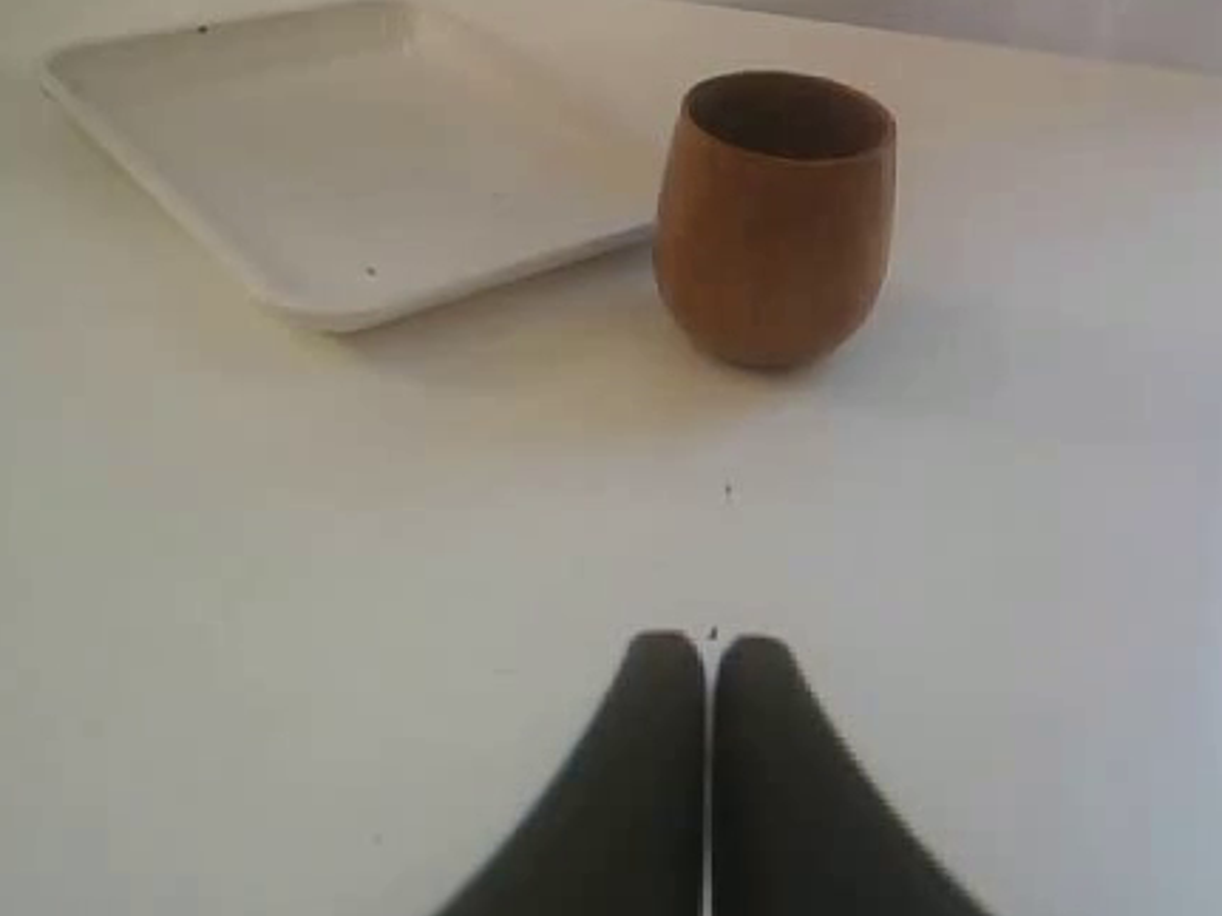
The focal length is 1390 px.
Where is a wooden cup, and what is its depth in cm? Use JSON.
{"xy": [775, 197], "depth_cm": 39.7}
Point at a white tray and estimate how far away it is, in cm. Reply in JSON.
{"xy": [367, 154], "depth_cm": 54.1}
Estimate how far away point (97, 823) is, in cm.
28.9
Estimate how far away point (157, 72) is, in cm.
57.3
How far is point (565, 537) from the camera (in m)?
0.372
